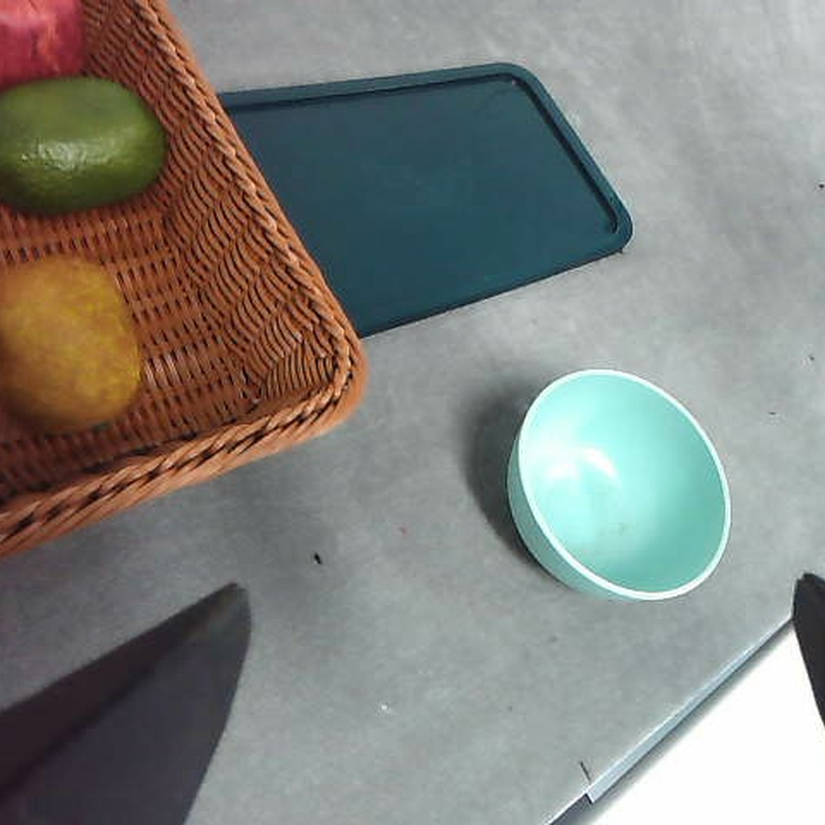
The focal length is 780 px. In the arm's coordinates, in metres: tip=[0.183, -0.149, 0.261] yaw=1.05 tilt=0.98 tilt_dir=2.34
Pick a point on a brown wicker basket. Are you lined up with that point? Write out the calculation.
Brown wicker basket: at (222, 256)
Where the gripper would land if lowered vertically: (296, 793)
Offset right in the picture ≈ -0.074 m
Offset up in the picture ≈ 0.217 m
Picture right, in the arm's axes = (cos(yaw), sin(yaw)) = (cos(1.05), sin(1.05)) = (0.498, 0.867)
Picture up, in the arm's axes = (-sin(yaw), cos(yaw)) = (-0.867, 0.498)
Move = offset right × picture right + offset up × picture up = -0.074 × (0.498, 0.867) + 0.217 × (-0.867, 0.498) = (-0.225, 0.044) m
Goal = tip + move = (0.183, -0.149) + (-0.225, 0.044) = (-0.042, -0.105) m
Distance to move = √((-0.225)² + 0.044²) = 0.229 m
Lined up (within 0.02 m)? 0.229 ≥ 0.02, so no
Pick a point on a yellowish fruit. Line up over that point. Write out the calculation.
Yellowish fruit: at (57, 342)
Where the gripper would land if lowered vertically: (296, 793)
Offset right in the picture ≈ -0.118 m
Offset up in the picture ≈ 0.137 m
Picture right, in the arm's axes = (cos(yaw), sin(yaw)) = (cos(1.05), sin(1.05)) = (0.498, 0.867)
Picture up, in the arm's axes = (-sin(yaw), cos(yaw)) = (-0.867, 0.498)
Move = offset right × picture right + offset up × picture up = -0.118 × (0.498, 0.867) + 0.137 × (-0.867, 0.498) = (-0.178, -0.034) m
Goal = tip + move = (0.183, -0.149) + (-0.178, -0.034) = (0.005, -0.183) m
Distance to move = √((-0.178)² + (-0.034)²) = 0.181 m
Lined up before moving (within 0.02 m)? 0.181 ≥ 0.02, so no
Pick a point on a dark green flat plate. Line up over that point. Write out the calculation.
Dark green flat plate: at (425, 191)
Where the gripper would land if lowered vertically: (296, 793)
Offset right in the picture ≈ 0.024 m
Offset up in the picture ≈ 0.333 m
Picture right, in the arm's axes = (cos(yaw), sin(yaw)) = (cos(1.05), sin(1.05)) = (0.498, 0.867)
Picture up, in the arm's axes = (-sin(yaw), cos(yaw)) = (-0.867, 0.498)
Move = offset right × picture right + offset up × picture up = 0.024 × (0.498, 0.867) + 0.333 × (-0.867, 0.498) = (-0.277, 0.187) m
Goal = tip + move = (0.183, -0.149) + (-0.277, 0.187) = (-0.094, 0.038) m
Distance to move = √((-0.277)² + 0.187²) = 0.334 m
Lined up before moving (within 0.02 m)? 0.334 ≥ 0.02, so no
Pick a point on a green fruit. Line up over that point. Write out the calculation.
Green fruit: at (67, 143)
Where the gripper would land if lowered vertically: (296, 793)
Offset right in the picture ≈ -0.141 m
Offset up in the picture ≈ 0.232 m
Picture right, in the arm's axes = (cos(yaw), sin(yaw)) = (cos(1.05), sin(1.05)) = (0.498, 0.867)
Picture up, in the arm's axes = (-sin(yaw), cos(yaw)) = (-0.867, 0.498)
Move = offset right × picture right + offset up × picture up = -0.141 × (0.498, 0.867) + 0.232 × (-0.867, 0.498) = (-0.271, -0.007) m
Goal = tip + move = (0.183, -0.149) + (-0.271, -0.007) = (-0.088, -0.156) m
Distance to move = √((-0.271)² + (-0.007)²) = 0.271 m
Lined up before moving (within 0.02 m)? 0.271 ≥ 0.02, so no
